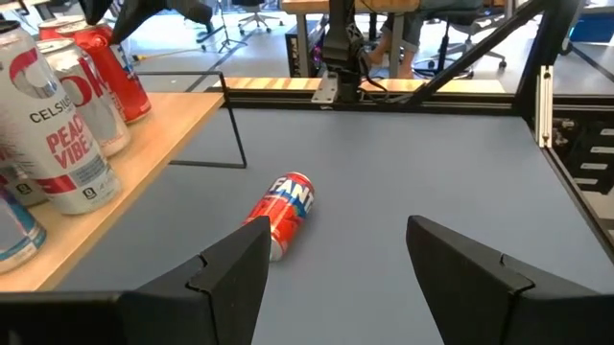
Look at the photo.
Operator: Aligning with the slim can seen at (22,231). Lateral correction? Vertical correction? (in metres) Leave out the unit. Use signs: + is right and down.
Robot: [-0.232, 0.066]
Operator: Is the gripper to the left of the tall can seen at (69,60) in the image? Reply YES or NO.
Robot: NO
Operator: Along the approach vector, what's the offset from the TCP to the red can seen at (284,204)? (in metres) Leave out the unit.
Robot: 0.263
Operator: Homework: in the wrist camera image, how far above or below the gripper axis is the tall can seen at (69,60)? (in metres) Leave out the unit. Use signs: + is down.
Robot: -0.058
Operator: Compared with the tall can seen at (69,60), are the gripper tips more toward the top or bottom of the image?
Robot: bottom
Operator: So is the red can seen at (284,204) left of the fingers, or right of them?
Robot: left
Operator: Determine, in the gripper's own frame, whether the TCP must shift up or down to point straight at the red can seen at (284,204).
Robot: down
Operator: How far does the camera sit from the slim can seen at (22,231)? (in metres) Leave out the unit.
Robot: 0.236
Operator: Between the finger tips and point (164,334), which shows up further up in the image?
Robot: the finger tips
